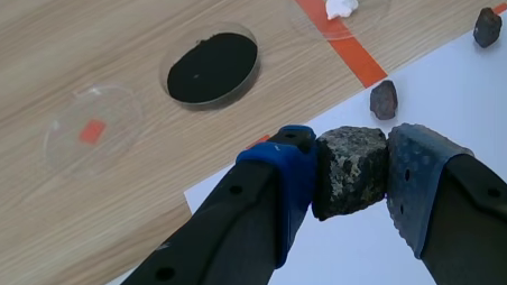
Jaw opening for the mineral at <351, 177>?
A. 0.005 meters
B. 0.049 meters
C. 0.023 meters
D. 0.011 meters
C.
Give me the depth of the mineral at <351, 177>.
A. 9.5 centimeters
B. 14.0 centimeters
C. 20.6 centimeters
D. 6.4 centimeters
B.
